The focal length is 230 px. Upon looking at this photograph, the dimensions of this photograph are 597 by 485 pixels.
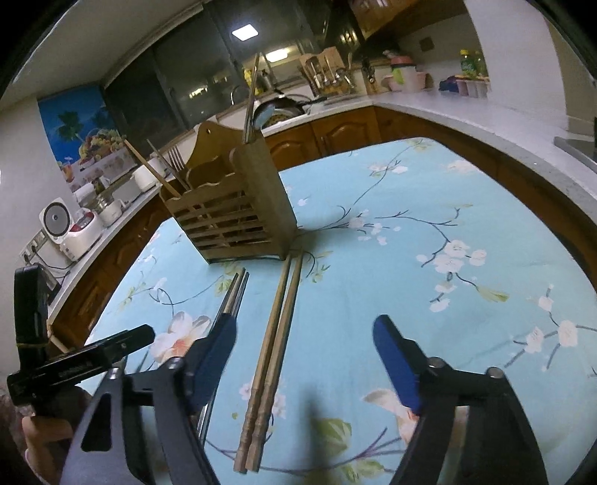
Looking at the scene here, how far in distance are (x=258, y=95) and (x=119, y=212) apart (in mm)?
1264

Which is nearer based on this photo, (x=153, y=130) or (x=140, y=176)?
(x=140, y=176)

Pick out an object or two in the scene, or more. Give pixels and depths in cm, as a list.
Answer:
- slatted wooden utensil holder (238, 209): 24.3 cm

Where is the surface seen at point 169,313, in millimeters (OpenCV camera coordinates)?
(-183, 79, 271)

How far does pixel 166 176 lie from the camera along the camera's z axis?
162.2 cm

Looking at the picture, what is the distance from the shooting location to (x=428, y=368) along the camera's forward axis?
0.218 feet

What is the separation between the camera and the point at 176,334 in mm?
236

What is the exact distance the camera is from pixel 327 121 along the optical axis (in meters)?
1.058

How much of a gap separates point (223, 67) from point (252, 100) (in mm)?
1883

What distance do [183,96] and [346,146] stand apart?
1.553 metres

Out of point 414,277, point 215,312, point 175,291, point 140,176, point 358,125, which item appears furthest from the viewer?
point 140,176

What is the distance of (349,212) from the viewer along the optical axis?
0.298m

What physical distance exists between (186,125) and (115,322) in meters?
1.980

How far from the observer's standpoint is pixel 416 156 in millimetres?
364

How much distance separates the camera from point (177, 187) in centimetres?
27.3

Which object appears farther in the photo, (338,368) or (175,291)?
(175,291)

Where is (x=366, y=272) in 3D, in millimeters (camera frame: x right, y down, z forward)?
(60, 15, 211)

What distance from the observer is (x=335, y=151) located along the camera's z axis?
116.6 cm
